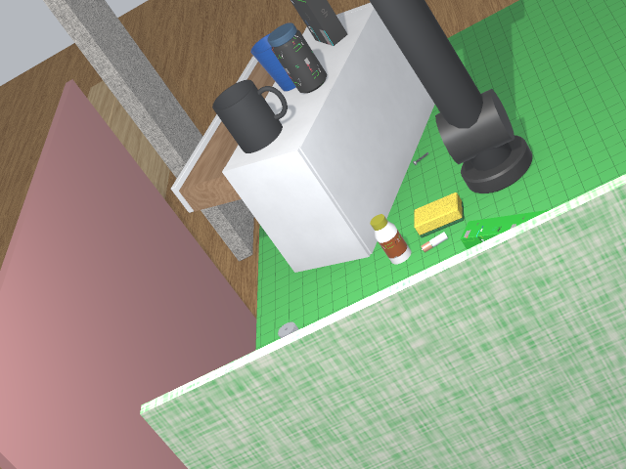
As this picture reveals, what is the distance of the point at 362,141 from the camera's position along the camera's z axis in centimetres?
232.4

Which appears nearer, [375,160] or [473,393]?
[473,393]

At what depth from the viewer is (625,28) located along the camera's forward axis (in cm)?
241.2

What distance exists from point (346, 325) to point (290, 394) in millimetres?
145

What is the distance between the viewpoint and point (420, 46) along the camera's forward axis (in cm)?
204.3

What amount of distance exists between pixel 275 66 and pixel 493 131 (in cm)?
45.7

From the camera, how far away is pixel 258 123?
86.83 inches

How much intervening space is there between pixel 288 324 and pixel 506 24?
0.95 meters

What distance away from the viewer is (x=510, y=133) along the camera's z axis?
217.5 cm

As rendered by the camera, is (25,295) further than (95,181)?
No

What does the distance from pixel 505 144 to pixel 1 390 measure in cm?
99.3

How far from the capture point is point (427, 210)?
223.0cm

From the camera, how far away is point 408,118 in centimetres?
248.9

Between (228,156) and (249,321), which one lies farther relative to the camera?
(249,321)

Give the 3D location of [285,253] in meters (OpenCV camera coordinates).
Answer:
(-0.054, 0.037, 2.343)

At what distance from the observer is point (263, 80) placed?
2646 mm

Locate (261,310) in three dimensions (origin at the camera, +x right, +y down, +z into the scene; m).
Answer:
(-0.100, 0.147, 2.331)
